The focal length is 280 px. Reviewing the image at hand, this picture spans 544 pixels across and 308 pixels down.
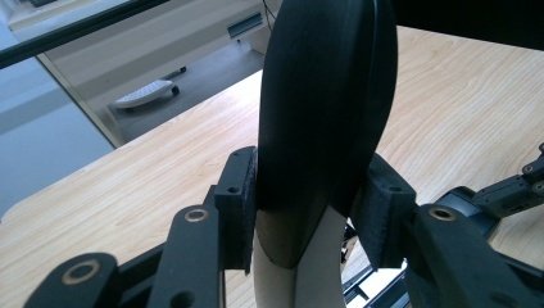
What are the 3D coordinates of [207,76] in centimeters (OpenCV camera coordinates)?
(-46.8, -55.5, 199.5)

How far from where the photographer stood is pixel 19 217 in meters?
0.422

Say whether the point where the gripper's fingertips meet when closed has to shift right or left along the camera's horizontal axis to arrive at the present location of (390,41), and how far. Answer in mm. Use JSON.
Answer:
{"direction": "right", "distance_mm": 19}

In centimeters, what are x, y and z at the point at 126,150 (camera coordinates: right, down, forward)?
(-25.7, -0.5, 48.7)

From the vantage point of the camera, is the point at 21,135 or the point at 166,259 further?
the point at 21,135

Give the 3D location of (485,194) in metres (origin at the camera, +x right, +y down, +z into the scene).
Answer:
(0.183, 0.035, 0.237)

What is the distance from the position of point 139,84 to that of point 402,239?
157.2 cm

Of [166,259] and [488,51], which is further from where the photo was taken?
[488,51]

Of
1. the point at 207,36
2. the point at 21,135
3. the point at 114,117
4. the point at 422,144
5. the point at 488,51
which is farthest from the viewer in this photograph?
the point at 114,117

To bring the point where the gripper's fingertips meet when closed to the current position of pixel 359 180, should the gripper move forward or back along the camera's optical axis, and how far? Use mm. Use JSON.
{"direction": "back", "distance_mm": 30}

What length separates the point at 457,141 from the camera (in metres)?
0.334

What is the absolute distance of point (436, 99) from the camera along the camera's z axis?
39.5cm

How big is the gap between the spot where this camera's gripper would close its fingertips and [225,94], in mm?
463

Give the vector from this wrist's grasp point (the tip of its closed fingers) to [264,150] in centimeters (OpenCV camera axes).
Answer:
(-1.2, -0.8, -2.3)

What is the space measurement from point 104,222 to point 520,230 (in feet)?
1.528

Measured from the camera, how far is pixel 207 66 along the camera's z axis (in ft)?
6.956

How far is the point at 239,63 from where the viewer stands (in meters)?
2.032

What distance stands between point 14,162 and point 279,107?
152.4 centimetres

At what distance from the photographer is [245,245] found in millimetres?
78

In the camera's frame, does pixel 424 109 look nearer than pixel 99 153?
Yes

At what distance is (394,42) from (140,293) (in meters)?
0.083

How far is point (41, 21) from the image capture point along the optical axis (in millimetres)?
1027

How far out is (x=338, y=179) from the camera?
77 mm

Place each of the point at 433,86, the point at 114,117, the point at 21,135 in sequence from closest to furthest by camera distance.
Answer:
1. the point at 433,86
2. the point at 21,135
3. the point at 114,117

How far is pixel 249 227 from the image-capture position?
82 mm

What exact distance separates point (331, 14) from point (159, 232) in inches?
13.33

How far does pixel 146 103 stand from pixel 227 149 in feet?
5.632
